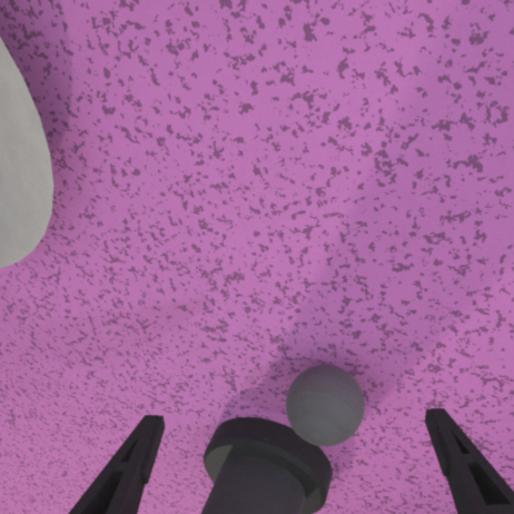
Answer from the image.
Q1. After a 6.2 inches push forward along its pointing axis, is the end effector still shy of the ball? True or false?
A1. False.

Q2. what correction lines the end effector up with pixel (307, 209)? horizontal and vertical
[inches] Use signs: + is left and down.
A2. -0.3, -0.8

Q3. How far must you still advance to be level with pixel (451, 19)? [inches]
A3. 3.2

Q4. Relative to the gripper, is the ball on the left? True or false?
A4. False.

